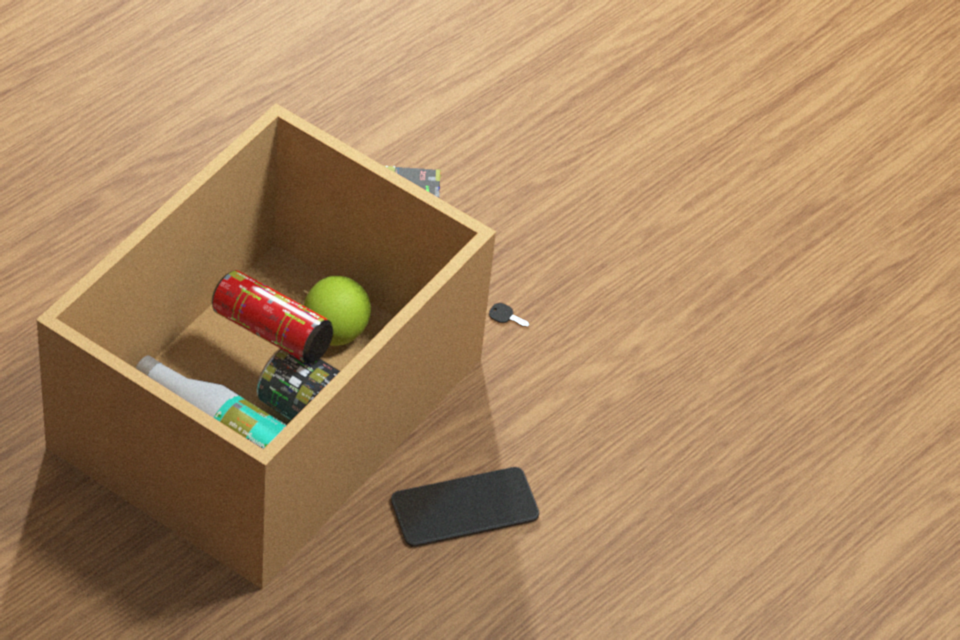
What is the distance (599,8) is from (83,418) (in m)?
0.966

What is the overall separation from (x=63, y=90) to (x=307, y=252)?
0.403 m

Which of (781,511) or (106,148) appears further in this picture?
(106,148)

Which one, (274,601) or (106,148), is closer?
(274,601)

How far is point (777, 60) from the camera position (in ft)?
11.760

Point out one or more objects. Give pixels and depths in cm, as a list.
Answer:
- key (504, 314): 328.2 cm

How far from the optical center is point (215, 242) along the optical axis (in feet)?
10.453

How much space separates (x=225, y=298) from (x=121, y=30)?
55.7 cm

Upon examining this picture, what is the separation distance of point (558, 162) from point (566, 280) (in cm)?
18.7

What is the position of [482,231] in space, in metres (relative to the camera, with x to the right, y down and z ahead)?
(0.003, -0.095, 3.071)

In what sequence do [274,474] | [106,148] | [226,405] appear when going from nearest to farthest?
1. [274,474]
2. [226,405]
3. [106,148]

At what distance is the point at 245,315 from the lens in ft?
10.205

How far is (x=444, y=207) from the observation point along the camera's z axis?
308.9 centimetres

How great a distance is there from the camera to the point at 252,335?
3.236m

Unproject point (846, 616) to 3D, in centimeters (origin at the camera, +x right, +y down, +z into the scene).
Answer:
(39.2, 31.7, 305.3)

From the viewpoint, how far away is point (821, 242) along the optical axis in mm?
3394

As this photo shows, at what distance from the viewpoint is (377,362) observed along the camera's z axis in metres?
2.970

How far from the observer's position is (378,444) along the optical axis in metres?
3.097
